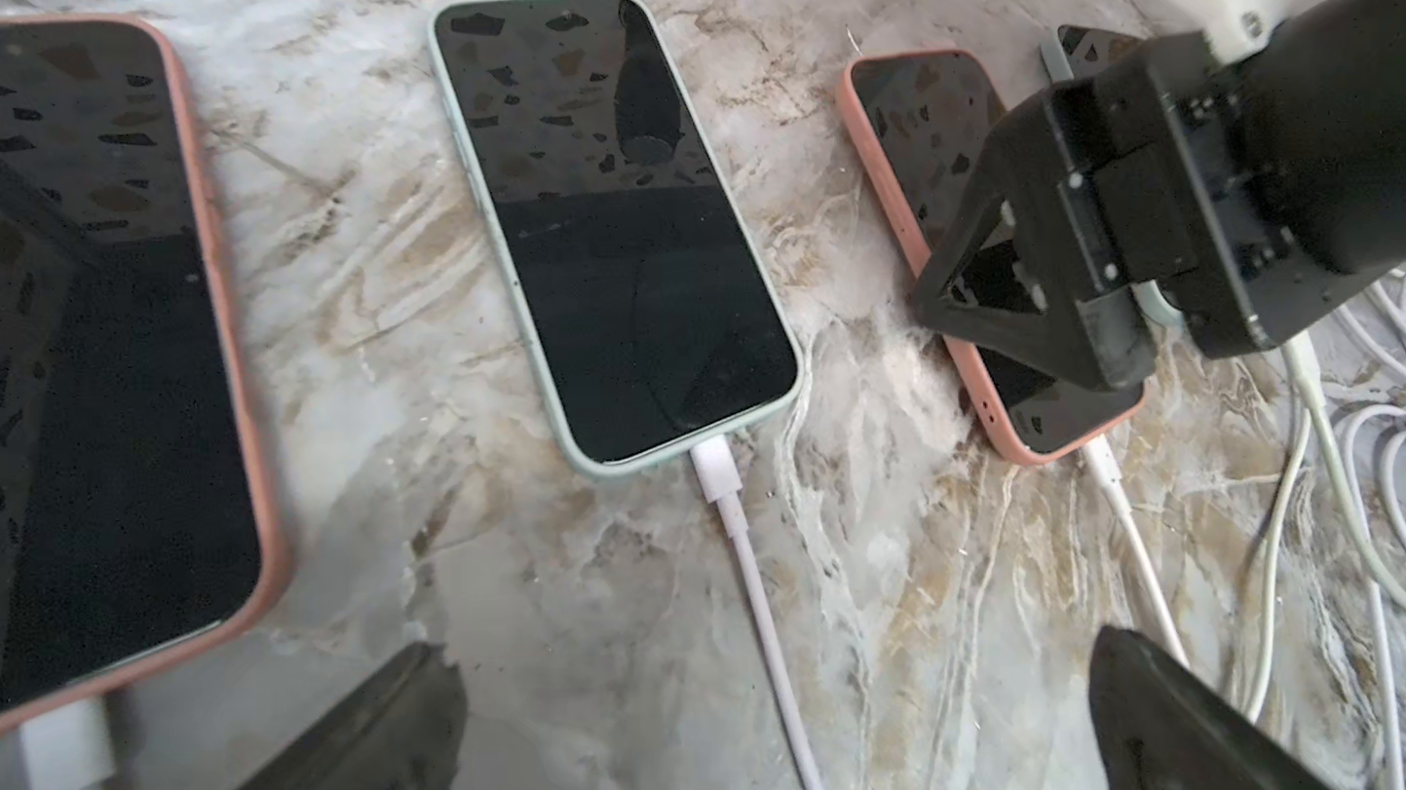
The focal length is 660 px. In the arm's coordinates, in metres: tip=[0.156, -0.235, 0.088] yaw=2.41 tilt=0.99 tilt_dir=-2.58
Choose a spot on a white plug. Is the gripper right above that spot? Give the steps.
White plug: at (68, 753)
Where the gripper would land: (653, 663)
Offset right in the image ≈ -0.108 m
Offset up in the image ≈ -0.013 m
Image right, in the arm's axes = (cos(yaw), sin(yaw)) = (cos(2.41), sin(2.41)) = (-0.744, 0.668)
Image up, in the arm's axes = (-sin(yaw), cos(yaw)) = (-0.668, -0.744)
Move = offset right · image right + offset up · image up = -0.108 · (-0.744, 0.668) + (-0.013) · (-0.668, -0.744) = (0.089, -0.062) m
Goal = tip + move = (0.156, -0.235) + (0.089, -0.062) = (0.245, -0.297) m
Distance to move = √(0.089² + (-0.062)²) = 0.108 m
Lined up (within 0.02 m)? 0.108 ≥ 0.02, so no
